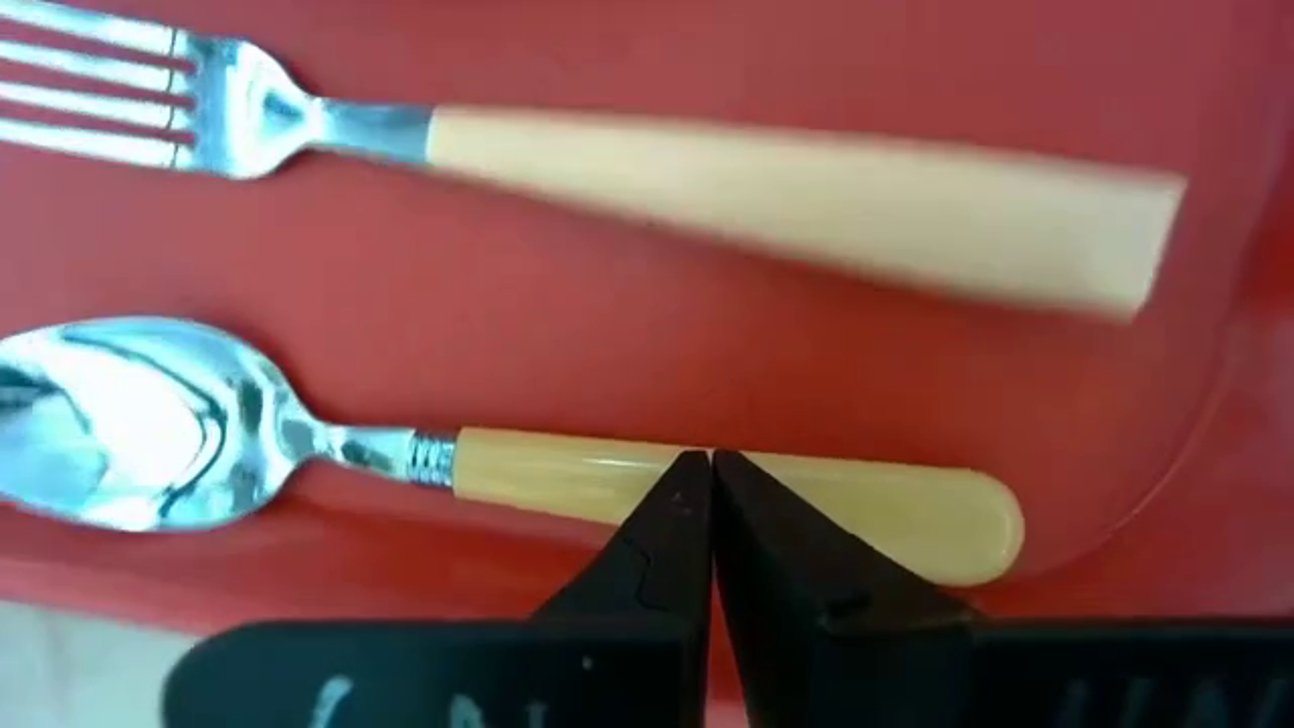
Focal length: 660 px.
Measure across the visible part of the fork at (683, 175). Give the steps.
Real size ≈ 20.4 cm
Edge pixels: (166, 96), (1161, 248)
Size in the image = √((1161 - 166)² + (248 - 96)²) = 1007 px
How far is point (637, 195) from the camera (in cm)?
13.0
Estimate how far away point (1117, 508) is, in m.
0.133
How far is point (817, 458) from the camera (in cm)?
13.6
